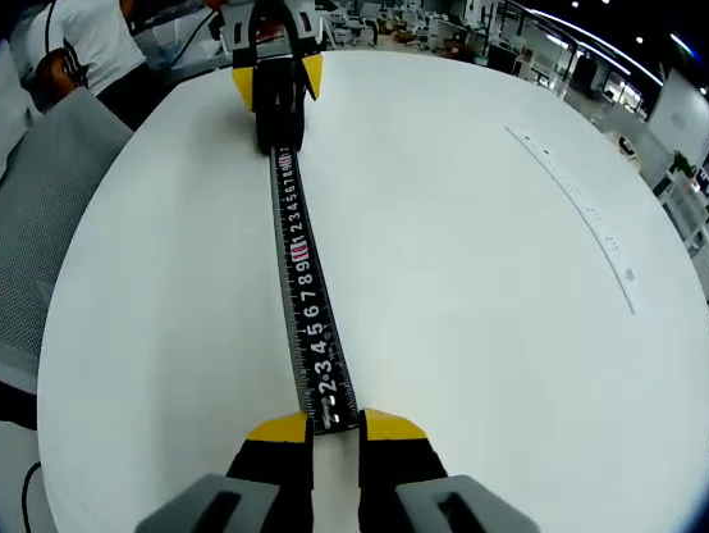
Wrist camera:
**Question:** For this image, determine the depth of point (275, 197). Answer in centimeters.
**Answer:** 19.2 centimeters.

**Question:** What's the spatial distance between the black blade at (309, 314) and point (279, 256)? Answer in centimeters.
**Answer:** 4.6 centimeters.

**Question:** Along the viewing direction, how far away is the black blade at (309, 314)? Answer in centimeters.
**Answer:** 13.9 centimeters.

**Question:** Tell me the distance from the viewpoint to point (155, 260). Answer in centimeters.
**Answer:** 16.7 centimeters.

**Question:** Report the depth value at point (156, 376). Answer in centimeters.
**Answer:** 12.3 centimeters.

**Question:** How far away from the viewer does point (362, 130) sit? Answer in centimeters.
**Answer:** 26.6 centimeters.

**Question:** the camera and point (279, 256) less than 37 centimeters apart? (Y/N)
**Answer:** Y.

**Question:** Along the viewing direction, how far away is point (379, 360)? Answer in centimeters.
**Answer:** 14.0 centimeters.

